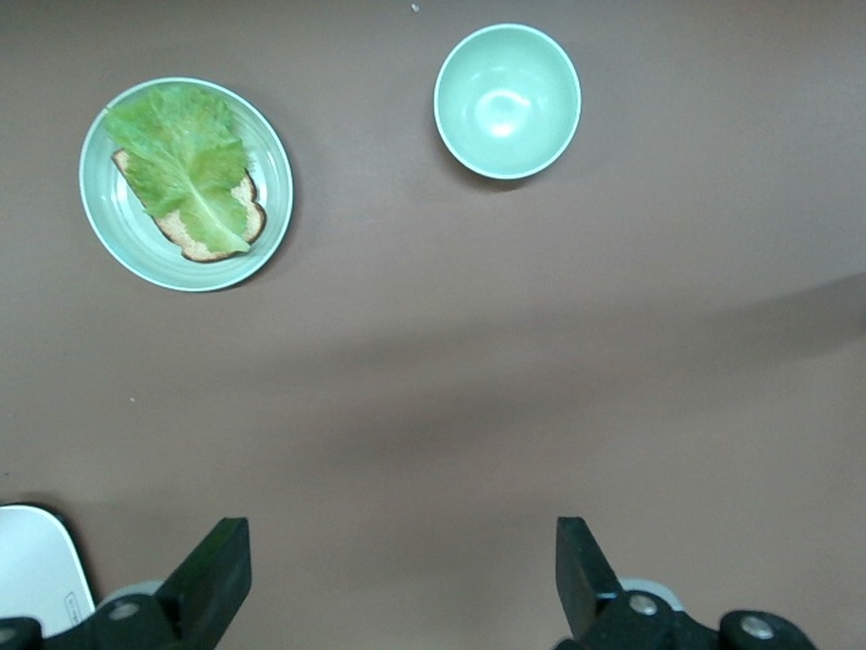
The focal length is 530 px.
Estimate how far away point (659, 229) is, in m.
0.558
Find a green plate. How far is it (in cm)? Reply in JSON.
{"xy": [125, 229], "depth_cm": 51.3}
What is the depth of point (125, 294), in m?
0.539
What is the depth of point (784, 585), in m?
0.638
